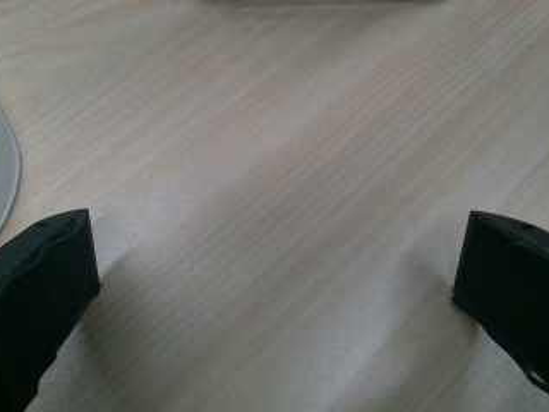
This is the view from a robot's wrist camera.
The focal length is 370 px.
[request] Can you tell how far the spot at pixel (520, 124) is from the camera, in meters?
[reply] about 0.128 m
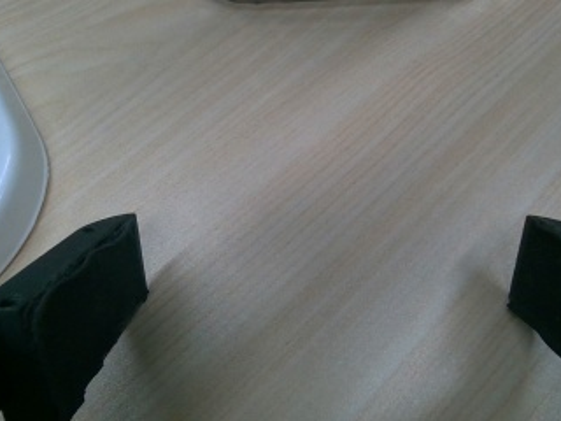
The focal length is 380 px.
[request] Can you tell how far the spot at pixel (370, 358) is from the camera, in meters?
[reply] about 0.091 m
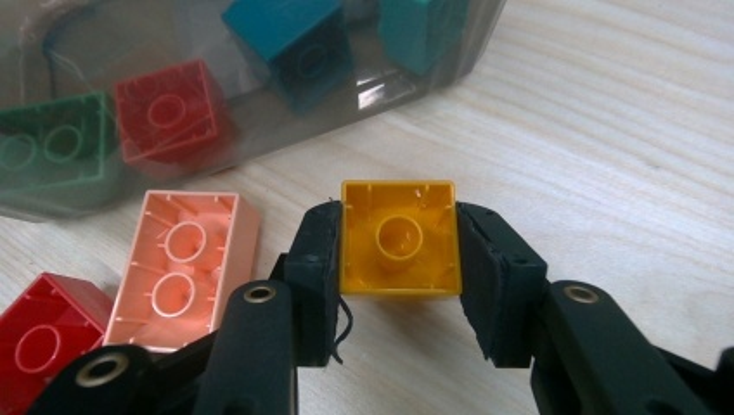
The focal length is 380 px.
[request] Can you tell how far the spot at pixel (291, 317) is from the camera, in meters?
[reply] about 0.063 m
